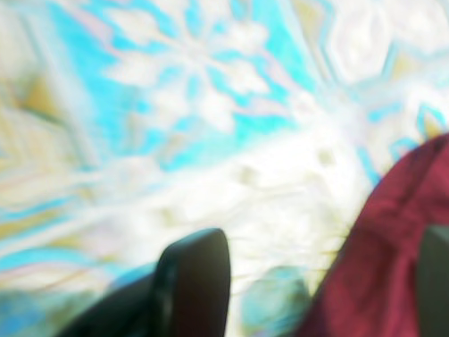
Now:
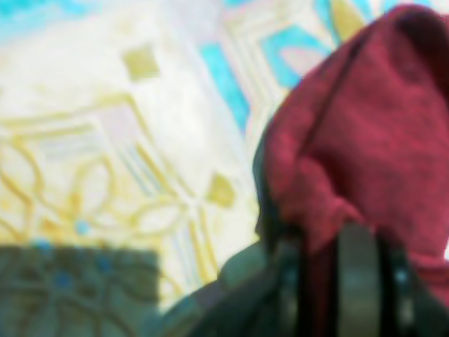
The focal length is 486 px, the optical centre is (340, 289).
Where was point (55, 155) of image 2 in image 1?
[285, 207]
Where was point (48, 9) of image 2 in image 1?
[282, 130]
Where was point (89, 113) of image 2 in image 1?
[301, 185]
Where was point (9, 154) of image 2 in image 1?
[263, 206]
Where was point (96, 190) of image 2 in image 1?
[304, 227]
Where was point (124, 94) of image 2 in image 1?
[318, 174]
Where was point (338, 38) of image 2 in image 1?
[429, 143]
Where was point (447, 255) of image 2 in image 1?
out of view
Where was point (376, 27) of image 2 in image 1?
out of view
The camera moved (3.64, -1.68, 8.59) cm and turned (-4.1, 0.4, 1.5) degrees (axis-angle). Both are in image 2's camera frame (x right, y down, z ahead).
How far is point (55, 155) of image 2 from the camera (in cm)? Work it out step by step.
In image 1: (285, 207)
Lens distortion: small
Without the rotation = (285, 207) rotated by (4.1, -0.4, -1.5) degrees = (278, 172)
Shift in x = 278 - 55 = 223 px
Pixels from centre = 278 - 340 = -62 px
Depth = (focal length * move right - pixels from centre * move ahead) / shift = (486 * 3.64 - (-62) * 8.59) / 223 = (1769.04 - (-532.58)) / 223 = 2301.62 / 223 = 10.3 cm
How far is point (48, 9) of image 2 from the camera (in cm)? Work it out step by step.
In image 1: (282, 130)
Lens distortion: small
Without the rotation = (282, 130) rotated by (4.1, -0.4, -1.5) degrees = (272, 92)
Shift in x = 272 - 48 = 224 px
Pixels from centre = 272 - 340 = -68 px
Depth = (focal length * move right - pixels from centre * move ahead) / shift = (486 * 3.64 - (-68) * 8.59) / 224 = (1769.04 - (-584.12)) / 224 = 2353.16 / 224 = 10.5 cm
